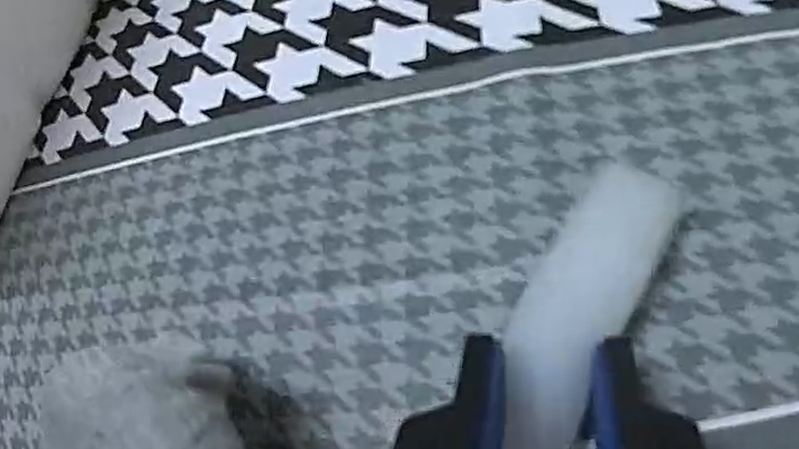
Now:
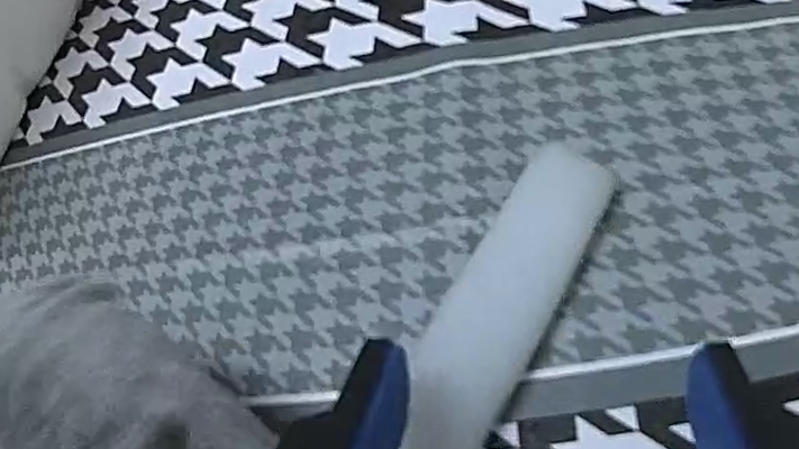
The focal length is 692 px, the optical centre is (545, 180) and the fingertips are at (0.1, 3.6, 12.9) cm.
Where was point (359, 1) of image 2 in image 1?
out of view
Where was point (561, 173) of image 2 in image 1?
[651, 199]
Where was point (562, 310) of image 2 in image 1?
[667, 362]
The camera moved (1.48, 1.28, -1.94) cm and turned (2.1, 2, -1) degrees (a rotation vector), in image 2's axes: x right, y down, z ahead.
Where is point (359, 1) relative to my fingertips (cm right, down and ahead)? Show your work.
In image 1: out of view, so can't triangulate
Estimated depth ≈ 24.3 cm
Right of the camera ≈ -6.9 cm
Down from the camera ≈ -6.6 cm
From the fingertips = (right, down, depth) - fingertips = (-6.9, -6.6, 24.3) - (0.1, 3.6, 12.9) = (-7.0, -10.2, 11.4) cm
Would the fingertips close on that exact spot? no
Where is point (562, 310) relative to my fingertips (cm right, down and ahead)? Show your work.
In image 1: (667, 362)
Lens distortion: small
With the camera's turn undone = (667, 362) rotated by (-2.1, -2, 1) degrees = (640, 390)
Shift in y = 390 - 310 = 80 px
Pixels from centre = 390 - 180 = 210 px
Depth = (focal length × move down - pixels from centre × move ahead) / shift = (692 × 1.28 - 210 × (-1.94)) / 80 = (885.76 - (-407.4)) / 80 = 1293.16 / 80 = 16.2 cm
Right of the camera = (x - centre x) × depth / focal length = (562 - 545) × 16.2 / 692 = 0.4 cm
Down from the camera = (y - centre y) × depth / focal length = (310 - 180) × 16.2 / 692 = 3.0 cm
From the fingertips = (right, down, depth) - fingertips = (0.4, 3.0, 16.2) - (0.1, 3.6, 12.9) = (0.3, -0.6, 3.3) cm
Would the fingertips close on that exact spot? no
